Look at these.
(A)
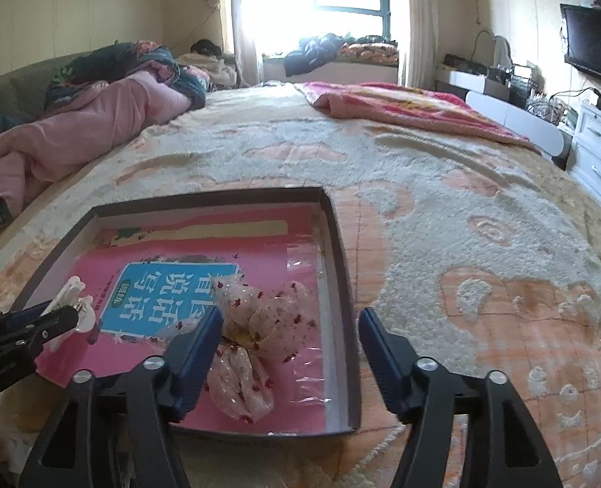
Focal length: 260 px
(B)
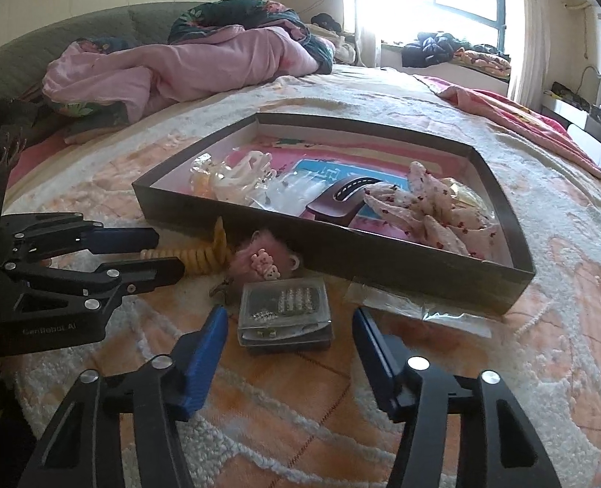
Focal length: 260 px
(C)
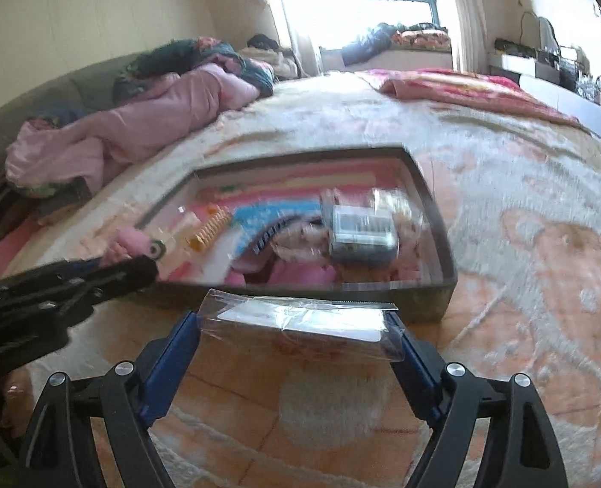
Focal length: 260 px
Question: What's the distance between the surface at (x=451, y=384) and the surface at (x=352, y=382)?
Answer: 7.6 cm.

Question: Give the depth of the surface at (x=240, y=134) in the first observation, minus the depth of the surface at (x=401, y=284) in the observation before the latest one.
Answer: 40.5 cm.

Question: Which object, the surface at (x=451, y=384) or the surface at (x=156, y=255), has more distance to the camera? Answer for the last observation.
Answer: The surface at (x=156, y=255).

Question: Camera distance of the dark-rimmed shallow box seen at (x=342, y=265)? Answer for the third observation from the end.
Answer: 17.7 cm.

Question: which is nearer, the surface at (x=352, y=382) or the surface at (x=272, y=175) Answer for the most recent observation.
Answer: The surface at (x=352, y=382).

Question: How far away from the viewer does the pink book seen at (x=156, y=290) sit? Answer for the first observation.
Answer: 19.9 cm.

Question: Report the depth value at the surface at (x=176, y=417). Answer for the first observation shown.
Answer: 5.7 cm.

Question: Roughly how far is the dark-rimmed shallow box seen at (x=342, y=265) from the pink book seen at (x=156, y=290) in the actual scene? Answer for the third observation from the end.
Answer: 15.5 cm.

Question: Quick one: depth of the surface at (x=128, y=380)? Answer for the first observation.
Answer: 5.8 cm.

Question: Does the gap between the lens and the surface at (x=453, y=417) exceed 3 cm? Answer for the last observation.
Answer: Yes.

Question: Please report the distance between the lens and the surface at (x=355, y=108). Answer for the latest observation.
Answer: 59.1 cm.

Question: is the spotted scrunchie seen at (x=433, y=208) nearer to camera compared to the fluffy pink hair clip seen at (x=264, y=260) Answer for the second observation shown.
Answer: No.

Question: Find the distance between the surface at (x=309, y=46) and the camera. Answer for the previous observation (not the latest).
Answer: 95.2 cm.

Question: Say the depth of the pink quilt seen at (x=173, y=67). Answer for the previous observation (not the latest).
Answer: 55.2 cm.

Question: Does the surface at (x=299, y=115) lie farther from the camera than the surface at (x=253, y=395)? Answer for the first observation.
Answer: Yes.

